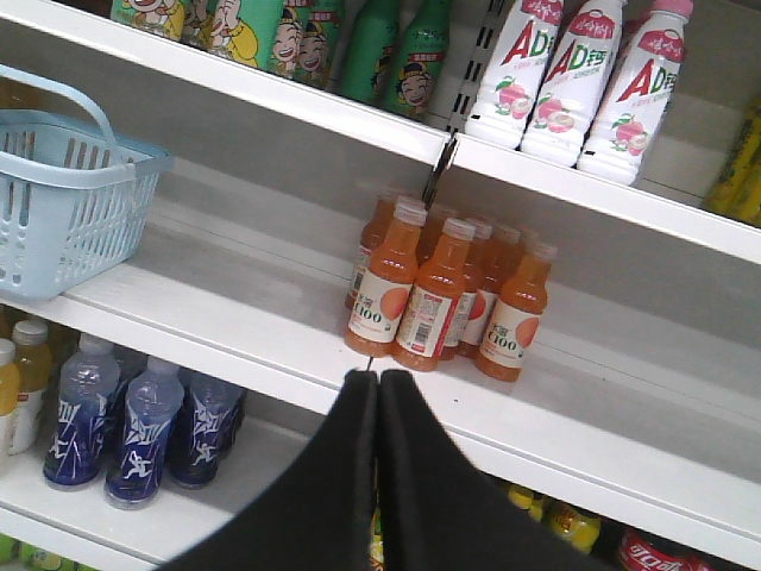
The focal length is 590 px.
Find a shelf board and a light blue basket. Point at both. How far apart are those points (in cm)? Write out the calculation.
Shelf board: pixel (318, 107), depth ≈ 56.6 cm
Light blue basket: pixel (77, 184), depth ≈ 56.7 cm
Gap in the image plane ≈ 24.1 cm
Depth gap = 56.7 - 56.6 = 0.1 cm
Distance = √(gap in the image plane² + depth gap²) = √(24.1² + 0.1²) = 24.1 cm
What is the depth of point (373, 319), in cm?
73.2
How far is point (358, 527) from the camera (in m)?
0.07
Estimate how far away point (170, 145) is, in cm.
95.4
